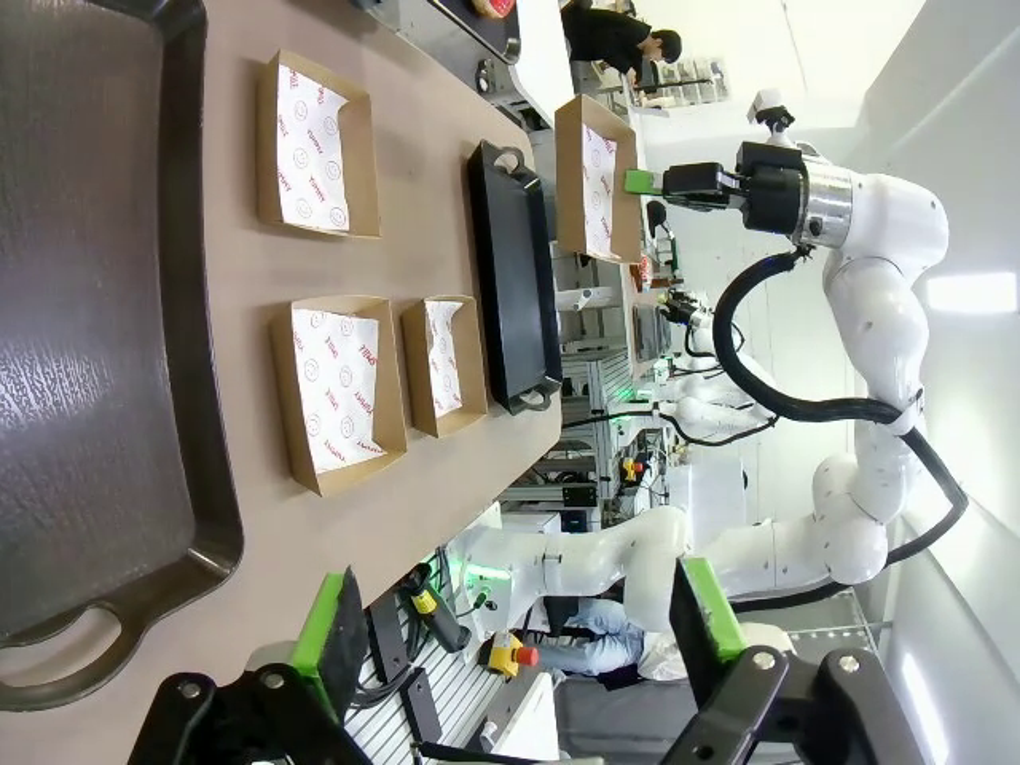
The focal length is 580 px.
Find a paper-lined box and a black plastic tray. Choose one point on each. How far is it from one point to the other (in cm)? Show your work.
Paper-lined box: pixel (316, 144), depth ≈ 45.1 cm
Black plastic tray: pixel (507, 207), depth ≈ 87.4 cm
Offset across the image ≈ 18.0 cm
Depth offset = 87.4 - 45.1 = 42.3 cm
Total distance = √(offset across the image² + depth offset²) = √(18.0² + 42.3²) = 46.0 cm
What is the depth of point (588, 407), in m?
2.460
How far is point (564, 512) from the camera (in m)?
2.562
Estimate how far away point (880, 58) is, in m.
3.022
